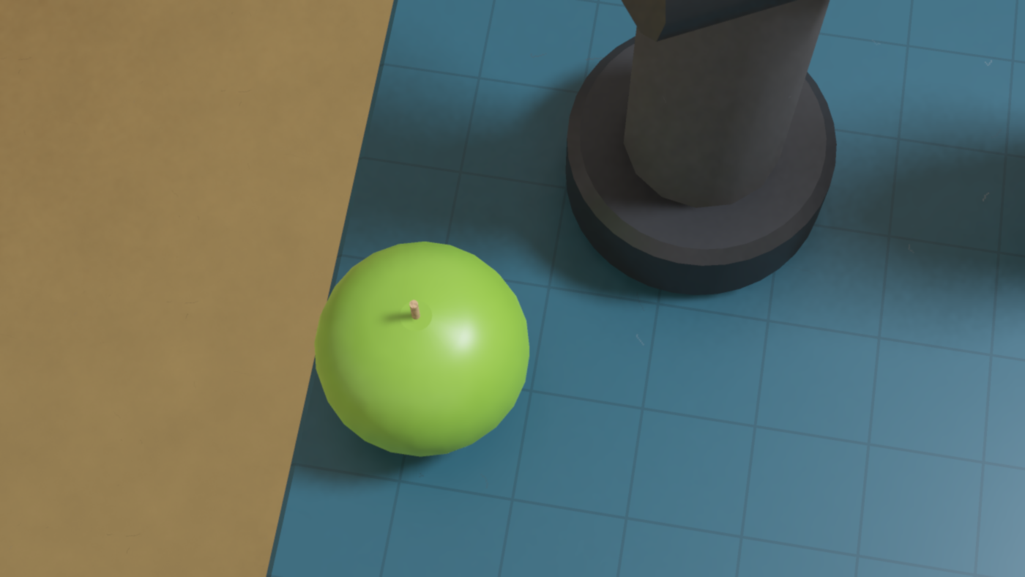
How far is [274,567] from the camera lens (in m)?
0.540

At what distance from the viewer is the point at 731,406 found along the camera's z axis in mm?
557

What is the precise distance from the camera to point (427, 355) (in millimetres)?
500

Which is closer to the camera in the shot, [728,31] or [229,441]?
[728,31]

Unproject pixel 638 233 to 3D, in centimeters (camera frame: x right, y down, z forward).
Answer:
(4.0, -1.8, 54.2)

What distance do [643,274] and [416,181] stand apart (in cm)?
8.7

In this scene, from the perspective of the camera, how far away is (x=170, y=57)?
1437 millimetres

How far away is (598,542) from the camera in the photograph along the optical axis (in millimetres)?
541

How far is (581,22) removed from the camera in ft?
1.996

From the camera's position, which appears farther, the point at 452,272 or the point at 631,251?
the point at 631,251

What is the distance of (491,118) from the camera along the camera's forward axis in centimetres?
59.5

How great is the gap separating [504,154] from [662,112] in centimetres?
10.5

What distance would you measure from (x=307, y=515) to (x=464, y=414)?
73 millimetres

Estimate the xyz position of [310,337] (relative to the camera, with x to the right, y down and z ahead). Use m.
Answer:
(-0.162, 0.039, 1.346)

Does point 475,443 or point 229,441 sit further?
point 229,441

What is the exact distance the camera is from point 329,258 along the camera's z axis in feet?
4.496

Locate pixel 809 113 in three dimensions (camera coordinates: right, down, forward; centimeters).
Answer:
(9.8, -5.8, 55.6)

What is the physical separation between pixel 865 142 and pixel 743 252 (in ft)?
0.264

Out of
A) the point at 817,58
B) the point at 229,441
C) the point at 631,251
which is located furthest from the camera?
the point at 229,441

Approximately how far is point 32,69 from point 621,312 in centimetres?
99.3

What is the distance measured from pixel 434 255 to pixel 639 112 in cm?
7.6

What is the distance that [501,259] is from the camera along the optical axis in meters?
0.576

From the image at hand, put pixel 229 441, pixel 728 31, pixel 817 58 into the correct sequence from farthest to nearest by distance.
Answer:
pixel 229 441 > pixel 817 58 > pixel 728 31
